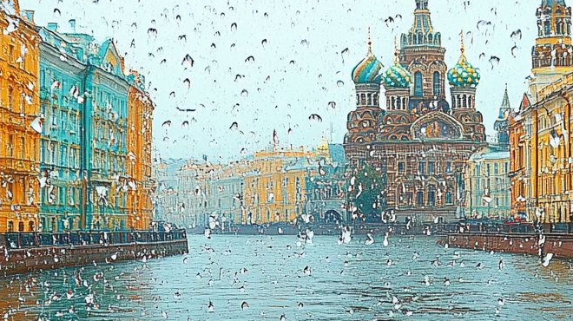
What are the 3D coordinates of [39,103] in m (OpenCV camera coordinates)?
(-12.76, -2.89, 53.12)

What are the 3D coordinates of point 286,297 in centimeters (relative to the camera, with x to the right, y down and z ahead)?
(-1, 313, 2278)

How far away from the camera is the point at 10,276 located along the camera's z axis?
31754 mm

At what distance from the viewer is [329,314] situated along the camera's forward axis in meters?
18.1

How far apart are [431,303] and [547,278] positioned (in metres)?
9.50

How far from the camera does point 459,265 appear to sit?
40035 mm

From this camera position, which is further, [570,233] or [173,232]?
[173,232]

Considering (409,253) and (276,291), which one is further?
(409,253)

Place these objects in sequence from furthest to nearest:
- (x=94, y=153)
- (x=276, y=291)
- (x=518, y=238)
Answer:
(x=94, y=153)
(x=518, y=238)
(x=276, y=291)

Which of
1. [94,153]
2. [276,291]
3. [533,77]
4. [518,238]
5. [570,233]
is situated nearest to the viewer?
[276,291]

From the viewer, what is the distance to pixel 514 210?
7765 cm

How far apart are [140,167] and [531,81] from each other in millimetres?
30708

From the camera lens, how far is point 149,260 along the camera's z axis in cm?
5088

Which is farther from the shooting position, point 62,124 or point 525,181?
point 525,181

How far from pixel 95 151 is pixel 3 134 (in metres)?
15.7

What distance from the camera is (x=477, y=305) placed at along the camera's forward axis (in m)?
19.4

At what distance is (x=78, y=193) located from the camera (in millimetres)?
59817

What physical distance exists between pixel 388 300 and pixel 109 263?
26.3m

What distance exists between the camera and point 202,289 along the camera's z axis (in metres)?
26.2

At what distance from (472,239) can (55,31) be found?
2986 cm

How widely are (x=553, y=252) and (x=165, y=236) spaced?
78.7ft

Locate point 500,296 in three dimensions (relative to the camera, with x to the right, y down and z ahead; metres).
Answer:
(4.76, 3.02, 21.90)

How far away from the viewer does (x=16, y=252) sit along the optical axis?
32876 millimetres
